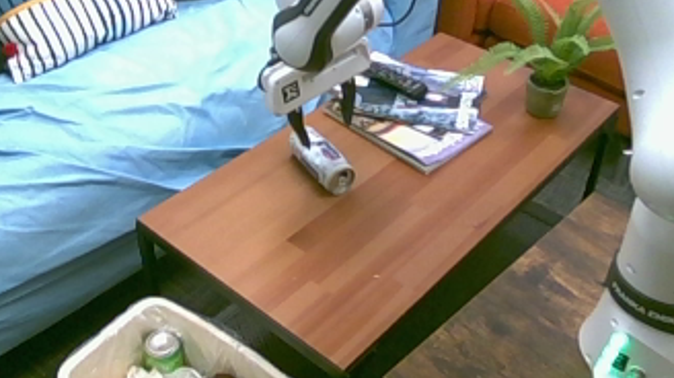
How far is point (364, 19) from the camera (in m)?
1.139
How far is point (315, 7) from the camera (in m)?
1.052
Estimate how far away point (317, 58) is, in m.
1.098
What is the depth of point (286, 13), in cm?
110.0
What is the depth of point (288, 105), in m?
1.291
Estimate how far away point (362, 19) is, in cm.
113.6
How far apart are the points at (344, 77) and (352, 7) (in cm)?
31.8
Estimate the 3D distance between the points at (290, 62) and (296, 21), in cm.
6.7
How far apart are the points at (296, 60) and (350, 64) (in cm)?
23.3
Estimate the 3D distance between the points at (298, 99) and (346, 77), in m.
0.094
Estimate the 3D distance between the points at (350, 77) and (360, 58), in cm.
3.7
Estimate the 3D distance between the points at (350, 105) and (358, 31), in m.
0.263
